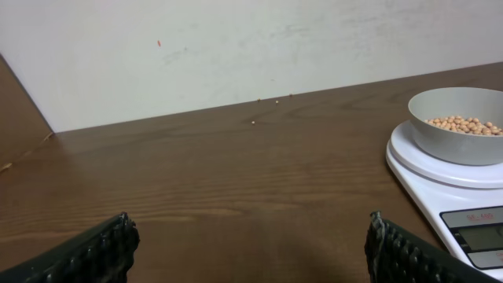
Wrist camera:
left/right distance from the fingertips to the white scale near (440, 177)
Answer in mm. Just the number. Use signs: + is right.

202

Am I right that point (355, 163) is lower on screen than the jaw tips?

no

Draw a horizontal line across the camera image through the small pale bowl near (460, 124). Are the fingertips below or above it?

below

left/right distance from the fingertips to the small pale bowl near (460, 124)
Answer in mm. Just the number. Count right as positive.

262

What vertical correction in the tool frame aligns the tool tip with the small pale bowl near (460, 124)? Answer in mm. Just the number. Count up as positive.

-49

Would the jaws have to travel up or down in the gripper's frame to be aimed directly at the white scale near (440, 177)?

down

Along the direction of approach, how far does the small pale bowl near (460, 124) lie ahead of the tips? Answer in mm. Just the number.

227

